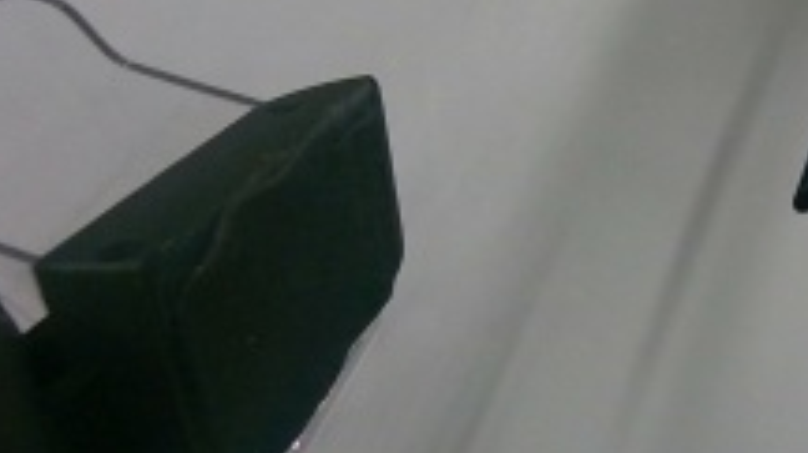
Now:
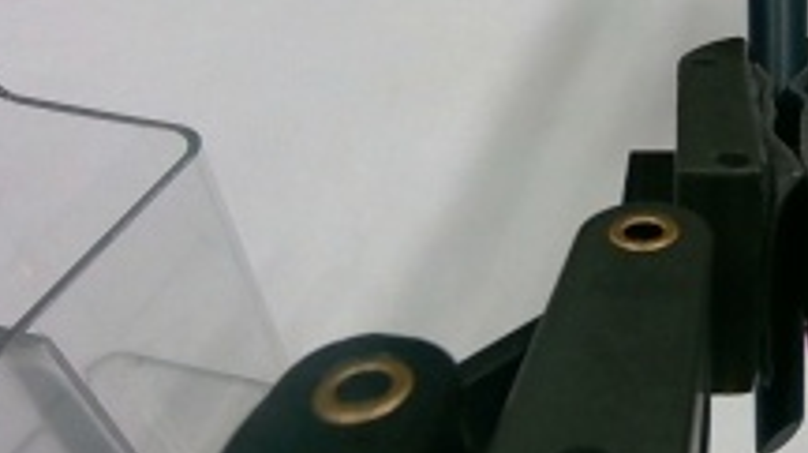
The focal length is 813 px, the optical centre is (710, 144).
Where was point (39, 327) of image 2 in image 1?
hidden
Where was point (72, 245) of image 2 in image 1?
hidden
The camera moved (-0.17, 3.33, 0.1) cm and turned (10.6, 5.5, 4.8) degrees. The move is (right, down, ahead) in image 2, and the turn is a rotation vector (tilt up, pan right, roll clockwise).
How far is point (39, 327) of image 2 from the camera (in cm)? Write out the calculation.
In image 1: hidden, so can't triangulate
Depth: about 11.8 cm
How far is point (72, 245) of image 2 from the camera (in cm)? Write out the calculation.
In image 1: hidden, so can't triangulate
Depth: about 16.9 cm
